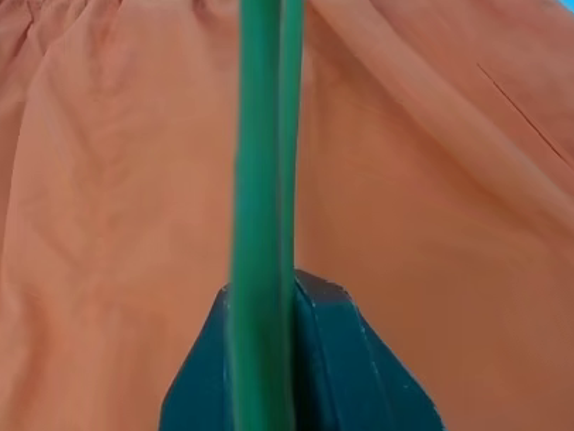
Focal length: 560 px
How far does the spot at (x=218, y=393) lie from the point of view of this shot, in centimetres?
Roughly 6.5 cm.

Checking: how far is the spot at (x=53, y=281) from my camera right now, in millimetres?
It's about 194 mm away.

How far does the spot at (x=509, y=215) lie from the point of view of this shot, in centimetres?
It's 19.6 cm away.

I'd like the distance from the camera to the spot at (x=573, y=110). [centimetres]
20.6 cm, roughly.

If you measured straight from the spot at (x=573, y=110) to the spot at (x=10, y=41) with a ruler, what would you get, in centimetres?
~24.1 cm

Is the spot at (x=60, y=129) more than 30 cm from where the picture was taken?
nope

